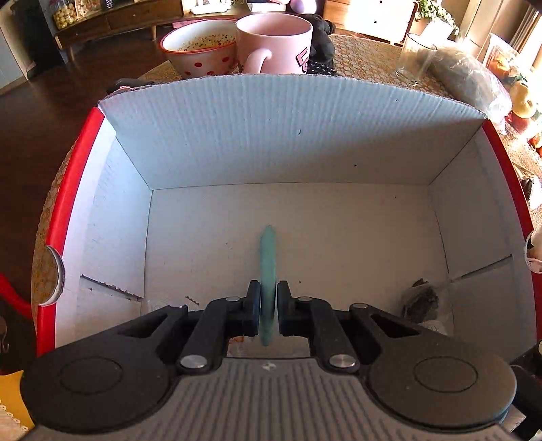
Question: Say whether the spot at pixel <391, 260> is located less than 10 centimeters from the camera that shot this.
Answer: nope

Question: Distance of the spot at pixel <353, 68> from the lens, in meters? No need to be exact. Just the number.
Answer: 0.33

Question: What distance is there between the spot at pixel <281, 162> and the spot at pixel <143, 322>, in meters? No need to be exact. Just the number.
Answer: 0.15

